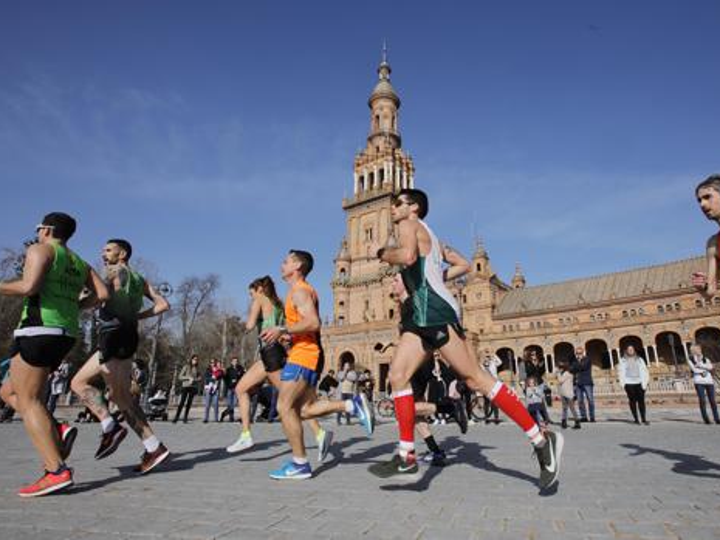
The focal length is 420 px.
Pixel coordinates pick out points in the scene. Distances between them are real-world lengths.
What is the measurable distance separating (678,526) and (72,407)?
91.7 ft

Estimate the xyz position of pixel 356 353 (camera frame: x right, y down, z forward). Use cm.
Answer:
(-16, 939, 4794)

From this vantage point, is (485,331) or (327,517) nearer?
(327,517)

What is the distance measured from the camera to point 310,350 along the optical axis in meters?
4.14

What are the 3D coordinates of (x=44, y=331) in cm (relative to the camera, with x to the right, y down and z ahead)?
(-237, 47, 348)

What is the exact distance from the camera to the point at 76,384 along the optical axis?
4554mm

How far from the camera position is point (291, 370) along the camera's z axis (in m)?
4.02

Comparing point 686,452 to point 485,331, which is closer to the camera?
point 686,452

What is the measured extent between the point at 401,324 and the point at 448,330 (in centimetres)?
41

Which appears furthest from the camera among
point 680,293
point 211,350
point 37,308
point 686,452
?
point 211,350

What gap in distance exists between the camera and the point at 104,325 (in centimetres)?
437

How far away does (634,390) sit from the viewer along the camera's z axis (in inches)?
356

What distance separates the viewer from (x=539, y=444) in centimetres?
289

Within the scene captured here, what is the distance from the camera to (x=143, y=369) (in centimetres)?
1196

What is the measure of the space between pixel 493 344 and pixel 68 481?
47.9 meters

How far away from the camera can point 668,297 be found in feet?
137

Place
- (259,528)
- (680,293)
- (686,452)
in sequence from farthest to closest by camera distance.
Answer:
(680,293), (686,452), (259,528)

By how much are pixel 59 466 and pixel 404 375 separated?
2.59 m

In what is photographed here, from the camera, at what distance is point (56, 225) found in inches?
152

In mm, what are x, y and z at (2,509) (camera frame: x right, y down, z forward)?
(-2106, 1427, 2748)

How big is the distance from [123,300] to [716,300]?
48996 mm

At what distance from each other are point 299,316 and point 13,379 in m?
2.15
